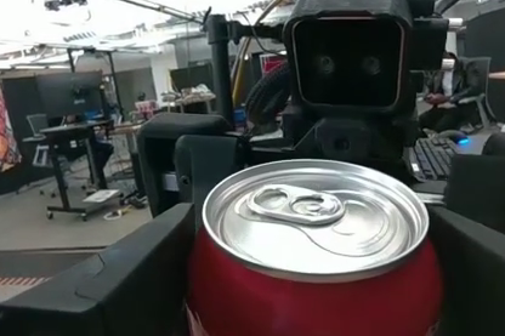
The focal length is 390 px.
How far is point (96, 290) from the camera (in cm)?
6.1
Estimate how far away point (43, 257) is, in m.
3.078
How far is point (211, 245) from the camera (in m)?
0.087
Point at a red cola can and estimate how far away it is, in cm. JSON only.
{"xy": [316, 279], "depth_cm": 7.4}
